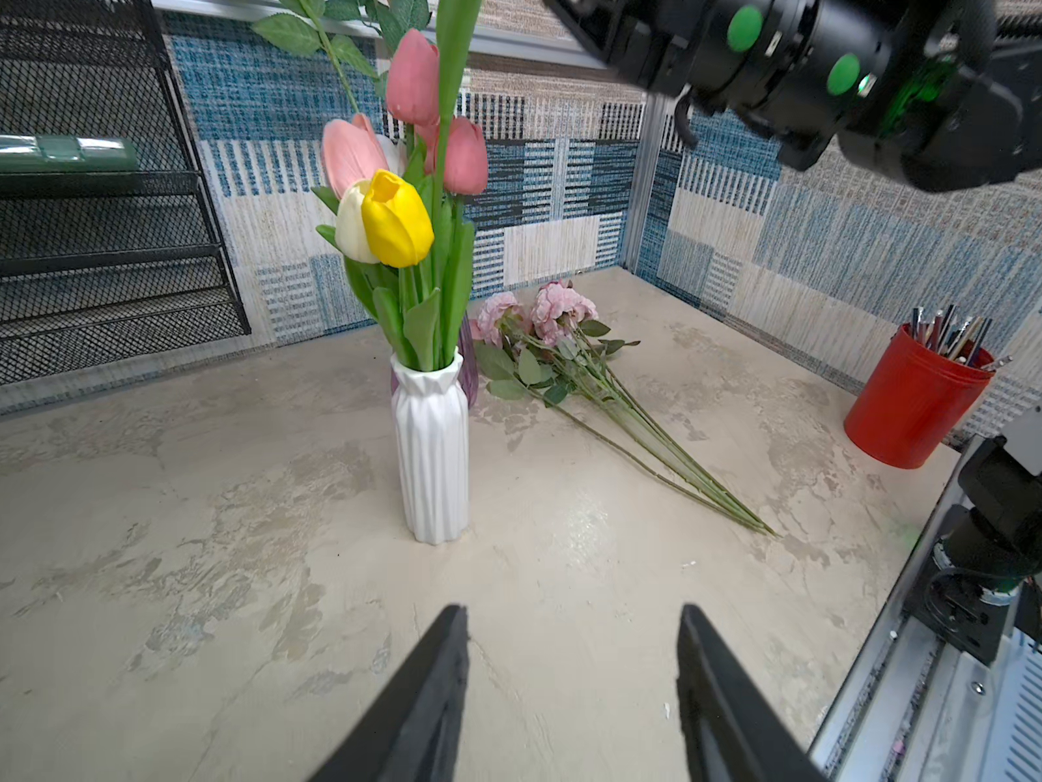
Q1. Does the white ribbed vase at (432, 447) fit in 80 mm of space side to side? Reply YES or NO.
A1. YES

